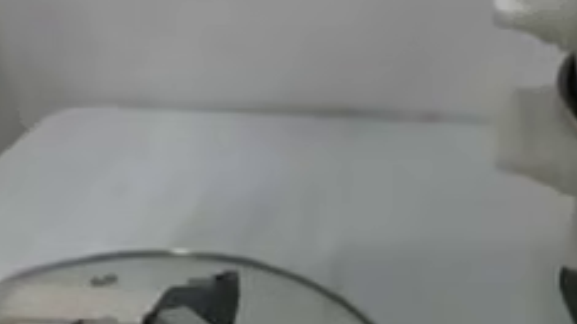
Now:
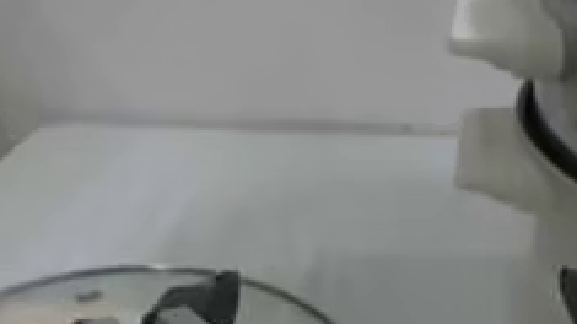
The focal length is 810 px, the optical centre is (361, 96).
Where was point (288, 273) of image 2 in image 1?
[309, 260]
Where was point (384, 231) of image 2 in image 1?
[409, 219]
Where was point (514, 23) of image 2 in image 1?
out of view
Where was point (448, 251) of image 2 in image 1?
[476, 239]
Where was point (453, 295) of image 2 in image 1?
[482, 285]
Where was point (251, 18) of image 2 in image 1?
out of view
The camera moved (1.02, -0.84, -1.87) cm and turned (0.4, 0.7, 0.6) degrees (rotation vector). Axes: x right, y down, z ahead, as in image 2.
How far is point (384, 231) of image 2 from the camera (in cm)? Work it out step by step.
Same point in image 1: (409, 219)
Lens distortion: small
Corrected for the turn = (409, 219) rotated by (-0.4, -0.7, -0.6) degrees = (400, 224)
Shift in x = 400 − 384 = 16 px
Pixels from centre = 400 − 361 = 39 px
Depth = (focal length × move right − pixels from centre × move ahead) ÷ shift = (810 × 1.02 − 39 × (-1.87)) ÷ 16 = (826.2 − (-72.93)) ÷ 16 = 899.13 ÷ 16 = 56.2 cm
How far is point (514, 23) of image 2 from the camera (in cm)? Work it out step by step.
Same point in image 1: out of view, so can't triangulate
Estimated depth ≈ 32.6 cm
